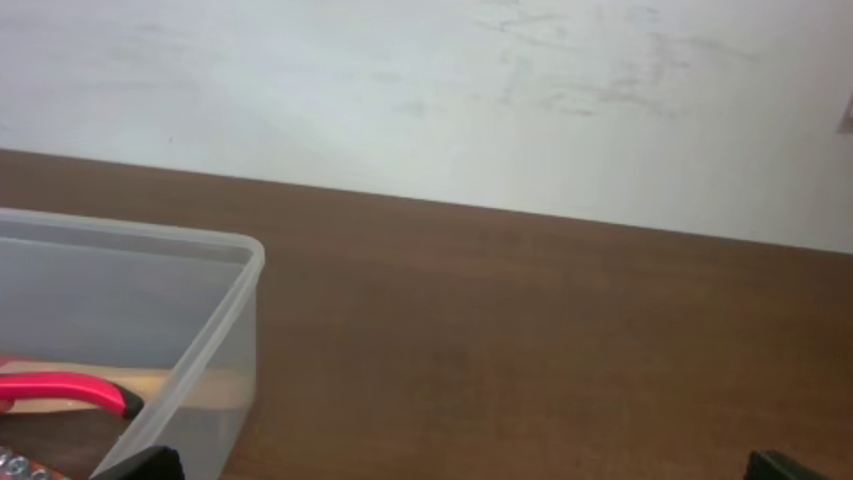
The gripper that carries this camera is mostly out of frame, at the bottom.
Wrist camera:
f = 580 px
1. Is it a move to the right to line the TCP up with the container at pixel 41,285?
no
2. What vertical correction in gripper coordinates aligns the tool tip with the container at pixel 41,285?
73 millimeters down
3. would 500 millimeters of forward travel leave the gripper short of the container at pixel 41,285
no
